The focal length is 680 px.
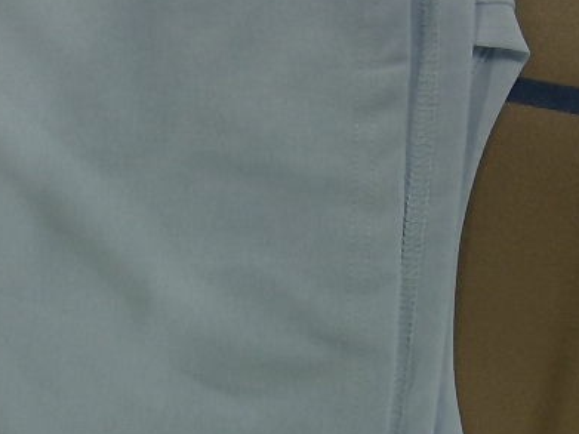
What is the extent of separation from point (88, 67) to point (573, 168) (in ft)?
0.630

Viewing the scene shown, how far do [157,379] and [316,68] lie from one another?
13.5cm

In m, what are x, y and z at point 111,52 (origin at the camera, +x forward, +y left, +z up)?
(0.276, 0.072, 0.066)

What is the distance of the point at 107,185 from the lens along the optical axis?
271mm

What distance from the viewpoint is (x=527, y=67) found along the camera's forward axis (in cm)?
26.2

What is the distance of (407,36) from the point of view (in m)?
0.266

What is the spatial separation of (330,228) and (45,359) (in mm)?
124

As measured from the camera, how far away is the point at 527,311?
0.835ft

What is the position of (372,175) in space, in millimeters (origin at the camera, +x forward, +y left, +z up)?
(262, -31, 16)

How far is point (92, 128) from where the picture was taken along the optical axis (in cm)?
27.4

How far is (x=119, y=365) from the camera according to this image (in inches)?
10.38

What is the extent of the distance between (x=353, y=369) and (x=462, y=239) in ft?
0.209

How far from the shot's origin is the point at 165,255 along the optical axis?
26.6cm

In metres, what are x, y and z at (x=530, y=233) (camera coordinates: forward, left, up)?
(0.257, -0.089, -0.006)

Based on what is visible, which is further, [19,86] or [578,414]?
[19,86]

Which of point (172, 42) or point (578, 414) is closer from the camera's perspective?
point (578, 414)

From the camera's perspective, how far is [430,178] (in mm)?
261

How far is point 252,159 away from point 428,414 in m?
0.117

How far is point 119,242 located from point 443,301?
0.416 feet

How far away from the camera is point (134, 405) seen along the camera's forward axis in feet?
0.860
